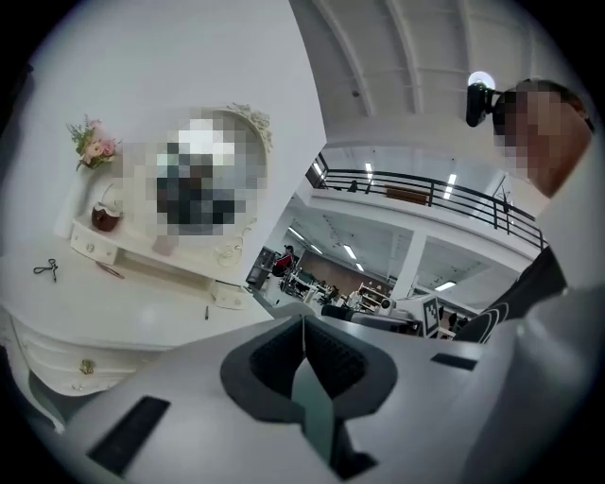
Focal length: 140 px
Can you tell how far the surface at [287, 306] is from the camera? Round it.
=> The depth is 114 cm.
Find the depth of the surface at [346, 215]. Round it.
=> 280 cm.
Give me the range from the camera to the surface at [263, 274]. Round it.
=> 436 cm or so.
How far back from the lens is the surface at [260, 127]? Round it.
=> Estimated at 56 cm.
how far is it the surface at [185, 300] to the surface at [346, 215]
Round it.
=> ~285 cm
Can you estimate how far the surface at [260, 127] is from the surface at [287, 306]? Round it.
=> Around 124 cm, point to point.
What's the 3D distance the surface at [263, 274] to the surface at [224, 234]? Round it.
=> Around 395 cm.
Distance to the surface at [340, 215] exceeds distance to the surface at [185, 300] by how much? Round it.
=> The surface at [340, 215] sits 254 cm further back.
